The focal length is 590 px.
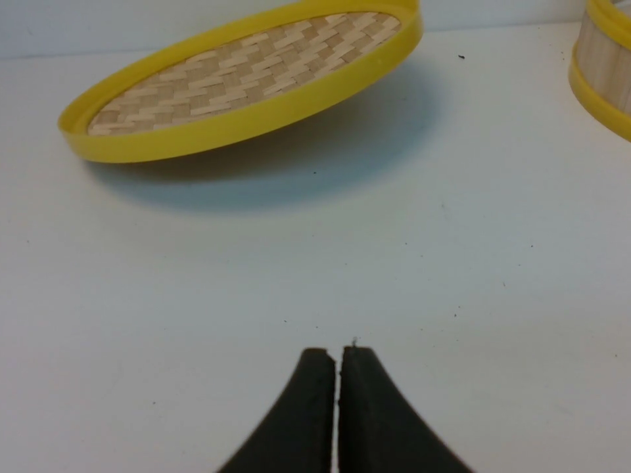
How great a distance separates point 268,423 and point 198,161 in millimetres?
346

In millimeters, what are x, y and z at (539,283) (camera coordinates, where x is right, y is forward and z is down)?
(118, 311, 25)

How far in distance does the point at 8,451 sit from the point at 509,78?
427 mm

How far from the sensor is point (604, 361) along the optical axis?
27.3 centimetres

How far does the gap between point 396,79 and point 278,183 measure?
16.4 centimetres

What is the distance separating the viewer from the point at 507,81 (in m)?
0.48

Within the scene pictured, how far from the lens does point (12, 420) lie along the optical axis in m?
0.27

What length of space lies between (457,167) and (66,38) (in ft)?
1.29

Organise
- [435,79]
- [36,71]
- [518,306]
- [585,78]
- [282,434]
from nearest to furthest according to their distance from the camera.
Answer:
1. [282,434]
2. [518,306]
3. [585,78]
4. [435,79]
5. [36,71]

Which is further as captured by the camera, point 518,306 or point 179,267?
point 179,267

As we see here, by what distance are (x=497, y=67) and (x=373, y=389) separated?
457 mm

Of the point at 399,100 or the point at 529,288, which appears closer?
the point at 529,288

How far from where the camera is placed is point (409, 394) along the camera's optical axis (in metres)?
0.27

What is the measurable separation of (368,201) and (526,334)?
0.424 ft

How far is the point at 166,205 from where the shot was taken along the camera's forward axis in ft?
1.24

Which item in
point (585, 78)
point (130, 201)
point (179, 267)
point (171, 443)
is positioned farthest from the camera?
point (585, 78)

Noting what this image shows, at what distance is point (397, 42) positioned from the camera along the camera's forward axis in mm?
350

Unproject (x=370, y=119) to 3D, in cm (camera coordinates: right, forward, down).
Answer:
(4.1, 44.4, -8.8)

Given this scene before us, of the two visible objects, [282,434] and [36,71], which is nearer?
[282,434]

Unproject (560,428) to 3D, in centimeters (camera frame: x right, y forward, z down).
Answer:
(10.3, 24.9, 8.1)

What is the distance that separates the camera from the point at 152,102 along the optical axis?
0.44 metres

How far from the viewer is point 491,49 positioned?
0.52 meters

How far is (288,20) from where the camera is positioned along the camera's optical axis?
1.696 feet
